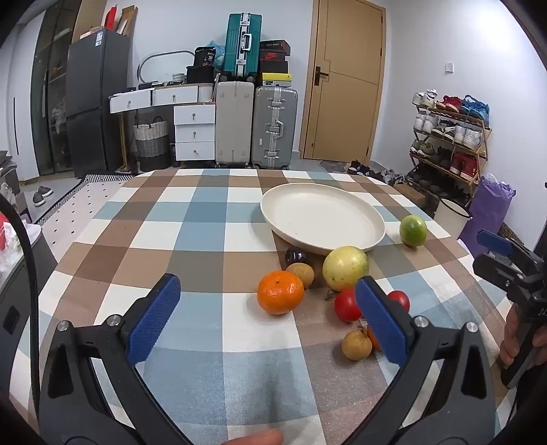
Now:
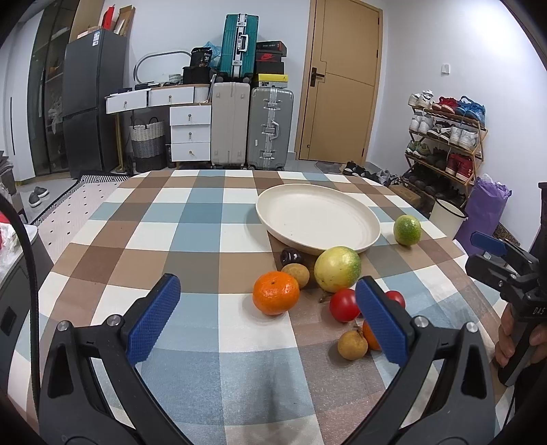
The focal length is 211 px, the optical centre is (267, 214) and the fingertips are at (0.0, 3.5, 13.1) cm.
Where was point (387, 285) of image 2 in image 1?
[391, 285]
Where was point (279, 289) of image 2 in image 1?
[283, 288]
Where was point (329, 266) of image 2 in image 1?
[339, 265]
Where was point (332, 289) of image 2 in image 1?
[340, 288]
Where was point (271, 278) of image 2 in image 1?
[275, 277]
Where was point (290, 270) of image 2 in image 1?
[294, 270]
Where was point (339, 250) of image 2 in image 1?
[349, 249]
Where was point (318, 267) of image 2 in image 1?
[328, 266]
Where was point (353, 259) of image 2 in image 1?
[363, 258]
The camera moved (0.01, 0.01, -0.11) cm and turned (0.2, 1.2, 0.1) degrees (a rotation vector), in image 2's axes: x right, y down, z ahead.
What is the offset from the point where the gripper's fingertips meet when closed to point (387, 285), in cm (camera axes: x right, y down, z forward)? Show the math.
Match in image 1: (391, 285)
Lens distortion: too large to triangulate
Depth ≈ 25.8 cm
Right of the camera ≈ 17.4 cm
Down from the camera ≈ 10.3 cm
Offset = (right, down, depth) - fingertips = (17.4, 10.3, 25.8) - (0.0, 3.5, 13.1) = (17.4, 6.8, 12.7) cm
Between the fingers? no
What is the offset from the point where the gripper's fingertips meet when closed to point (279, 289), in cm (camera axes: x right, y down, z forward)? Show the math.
Match in image 1: (283, 288)
Lens distortion: small
Without the rotation = (283, 288) rotated by (-0.2, -1.2, -0.1) degrees = (279, 289)
Disparity in x = 279 - 279 = 0 px, too small to triangulate
Depth ≈ 19.7 cm
Right of the camera ≈ 1.1 cm
Down from the camera ≈ 7.3 cm
Offset = (right, down, depth) - fingertips = (1.1, 7.3, 19.7) - (0.0, 3.5, 13.1) = (1.1, 3.8, 6.6) cm
Between the fingers? no
